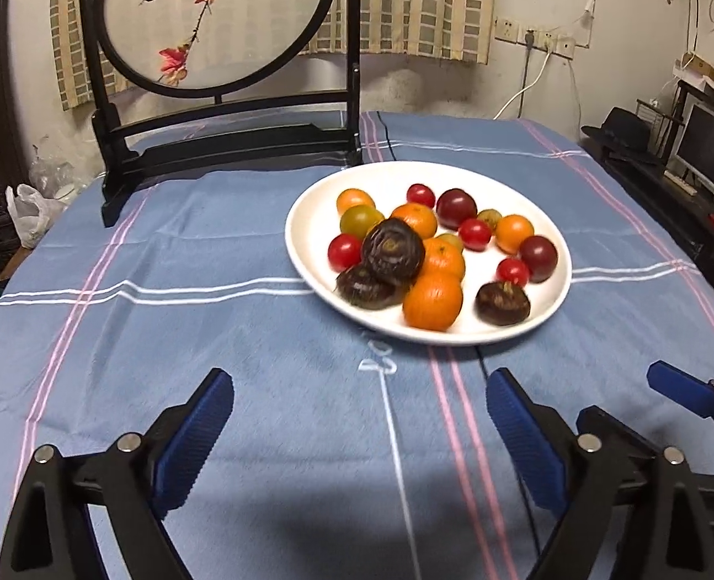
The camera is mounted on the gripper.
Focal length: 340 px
Now determine: the screen stand @ (x=220, y=138) or the plate @ (x=309, y=218), which is farther from the camera?
Answer:
screen stand
How far from the camera would you say the point at (x=581, y=223) is (cm)? No need to be exact. Leave out the unit.
Answer:
35
Estimate how far the plate @ (x=309, y=218) lies from the screen stand @ (x=220, y=138) in the physical scene. (in cm) No need to be exact. Leave out the unit.
Answer:
20
State how much farther from the camera the point at (x=477, y=73) is than the point at (x=378, y=174). (in cm) No need to be exact. Leave out the unit.
Answer:
55
Can you tell how far the point at (x=474, y=221) is from the camera (cm)? No need to be exact. Leave out the unit.
Answer:
29
